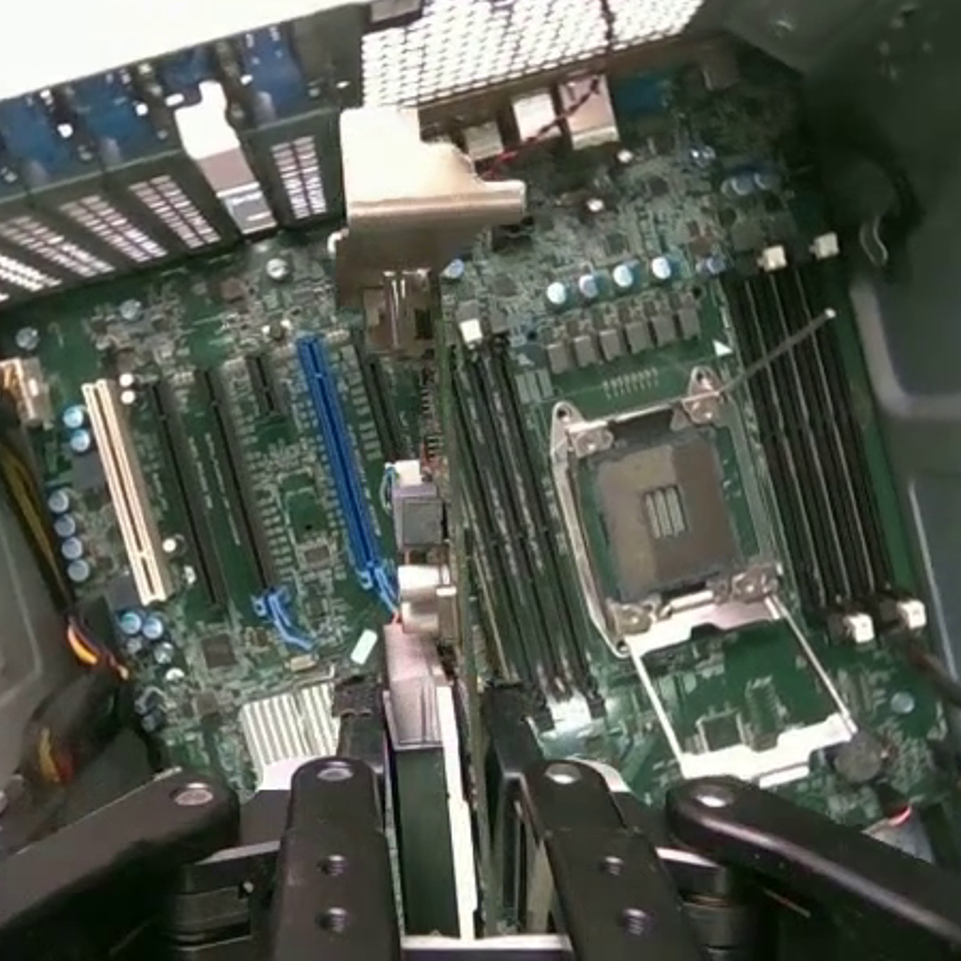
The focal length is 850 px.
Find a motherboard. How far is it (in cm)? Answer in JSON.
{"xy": [643, 409], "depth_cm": 32.1}
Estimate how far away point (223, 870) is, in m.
0.10
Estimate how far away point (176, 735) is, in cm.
33.0
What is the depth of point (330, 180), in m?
0.28
